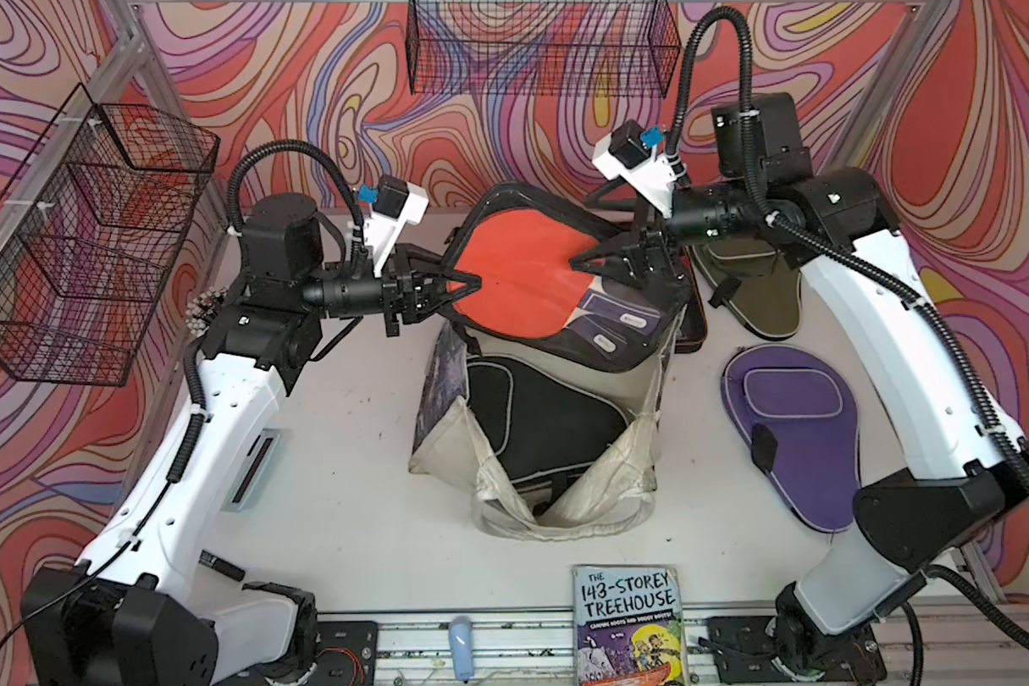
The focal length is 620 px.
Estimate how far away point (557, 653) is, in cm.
76.4
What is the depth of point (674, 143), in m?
0.55
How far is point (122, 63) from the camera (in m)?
0.89
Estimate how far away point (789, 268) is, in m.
0.51
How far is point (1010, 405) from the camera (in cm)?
78.9
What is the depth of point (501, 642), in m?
0.76
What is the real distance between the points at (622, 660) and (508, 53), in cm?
86.9
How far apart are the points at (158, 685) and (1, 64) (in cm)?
68.8
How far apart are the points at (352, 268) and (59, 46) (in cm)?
55.0
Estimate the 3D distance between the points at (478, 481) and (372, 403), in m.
0.37
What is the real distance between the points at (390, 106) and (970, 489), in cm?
94.5
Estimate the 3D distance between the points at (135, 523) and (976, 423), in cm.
58.2
